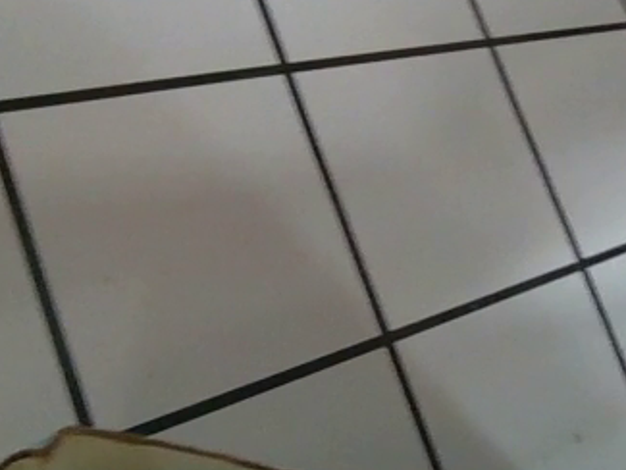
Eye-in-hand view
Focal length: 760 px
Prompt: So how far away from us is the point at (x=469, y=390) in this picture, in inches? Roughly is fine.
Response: Somewhere near 10 in.

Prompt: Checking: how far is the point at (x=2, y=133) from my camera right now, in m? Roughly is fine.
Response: Around 0.22 m.

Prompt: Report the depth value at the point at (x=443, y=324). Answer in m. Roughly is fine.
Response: It's about 0.26 m away.

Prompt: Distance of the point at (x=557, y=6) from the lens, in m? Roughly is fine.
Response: The depth is 0.35 m.

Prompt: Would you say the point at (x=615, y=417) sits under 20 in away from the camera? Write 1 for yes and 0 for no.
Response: 1

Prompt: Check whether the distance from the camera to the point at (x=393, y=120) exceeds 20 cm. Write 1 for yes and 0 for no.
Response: 1

